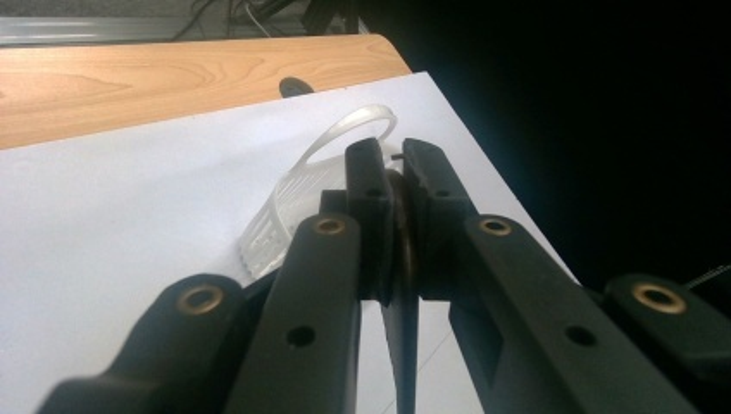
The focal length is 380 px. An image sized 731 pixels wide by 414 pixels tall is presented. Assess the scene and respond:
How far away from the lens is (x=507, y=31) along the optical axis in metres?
0.61

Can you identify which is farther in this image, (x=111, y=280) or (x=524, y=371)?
(x=111, y=280)

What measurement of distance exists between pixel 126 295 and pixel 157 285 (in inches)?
0.74

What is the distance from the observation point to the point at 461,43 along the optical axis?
25.43 inches

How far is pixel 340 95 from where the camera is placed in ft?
1.47

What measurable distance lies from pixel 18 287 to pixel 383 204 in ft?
0.80

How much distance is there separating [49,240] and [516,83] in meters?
0.68

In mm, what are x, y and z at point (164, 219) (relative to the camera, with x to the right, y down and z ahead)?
(-149, 9, 275)

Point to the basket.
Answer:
(283, 207)

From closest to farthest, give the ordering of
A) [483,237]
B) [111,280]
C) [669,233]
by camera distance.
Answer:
1. [483,237]
2. [111,280]
3. [669,233]

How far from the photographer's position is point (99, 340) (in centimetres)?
22.2

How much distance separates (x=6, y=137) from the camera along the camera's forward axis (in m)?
0.26

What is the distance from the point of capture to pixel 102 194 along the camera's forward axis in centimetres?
26.0

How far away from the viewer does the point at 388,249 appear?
9.0cm

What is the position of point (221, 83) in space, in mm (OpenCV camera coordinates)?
(-149, -128, 385)

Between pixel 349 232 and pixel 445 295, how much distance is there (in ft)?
0.10

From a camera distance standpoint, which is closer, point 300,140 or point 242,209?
point 242,209

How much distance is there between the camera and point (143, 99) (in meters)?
0.33
